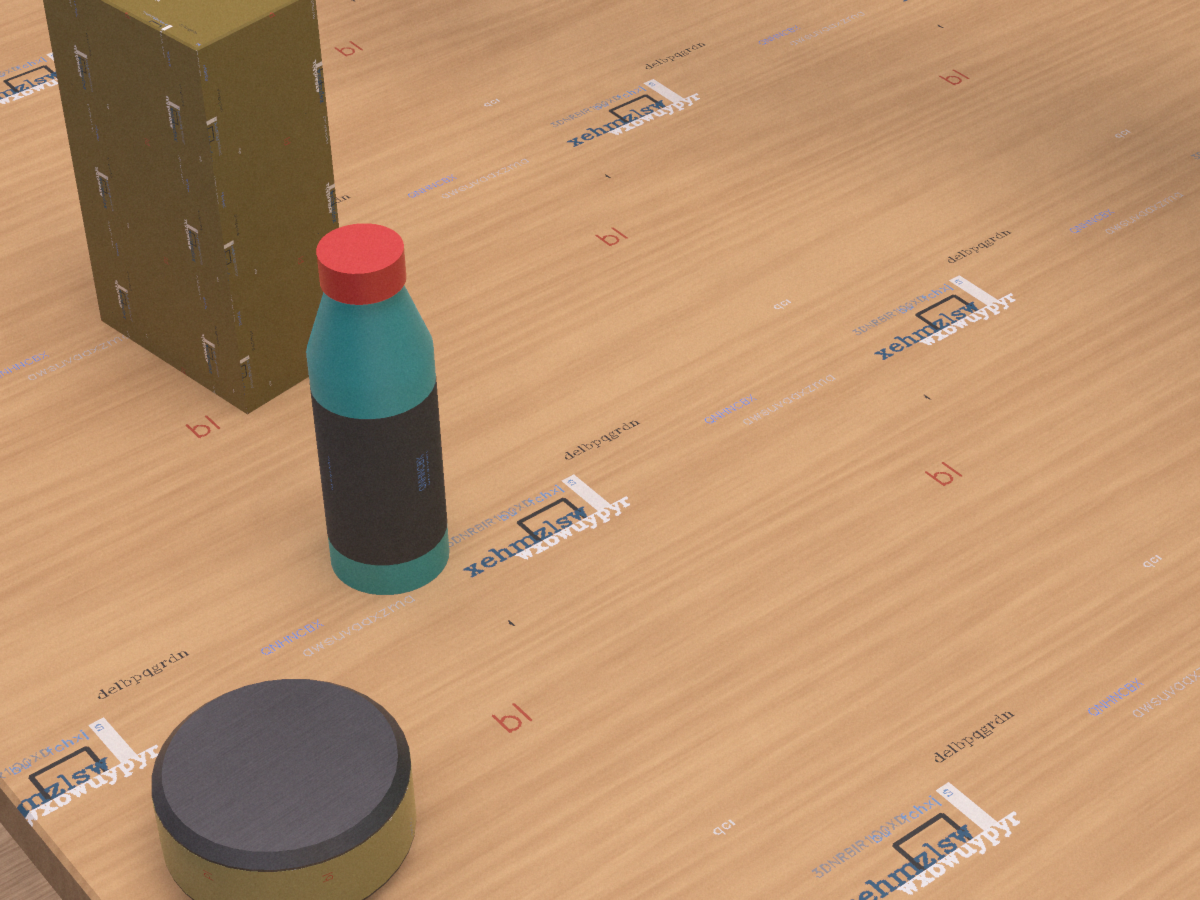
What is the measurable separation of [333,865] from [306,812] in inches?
0.77

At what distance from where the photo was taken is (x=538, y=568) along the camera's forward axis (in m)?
0.940

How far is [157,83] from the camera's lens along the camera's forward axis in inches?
36.85

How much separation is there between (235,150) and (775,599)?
26.3cm

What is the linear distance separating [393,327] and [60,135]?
1.245ft

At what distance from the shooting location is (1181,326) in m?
1.048

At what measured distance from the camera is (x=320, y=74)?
3.146 feet

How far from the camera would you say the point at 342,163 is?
115.6 cm

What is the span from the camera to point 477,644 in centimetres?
91.0

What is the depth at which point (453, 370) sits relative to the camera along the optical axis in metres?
1.035

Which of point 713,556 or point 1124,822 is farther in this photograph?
point 713,556

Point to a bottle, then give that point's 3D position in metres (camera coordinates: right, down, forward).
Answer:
(376, 417), at (-0.078, -0.011, 0.877)

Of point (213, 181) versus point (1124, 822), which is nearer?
point (1124, 822)

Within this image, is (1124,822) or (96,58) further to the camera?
(96,58)

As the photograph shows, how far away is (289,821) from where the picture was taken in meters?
0.799

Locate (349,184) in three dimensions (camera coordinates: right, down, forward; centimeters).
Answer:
(-11.4, -12.1, 114.2)

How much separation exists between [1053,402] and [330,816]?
36.8 cm

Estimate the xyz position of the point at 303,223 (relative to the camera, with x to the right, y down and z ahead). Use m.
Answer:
(-0.117, -0.089, 0.988)
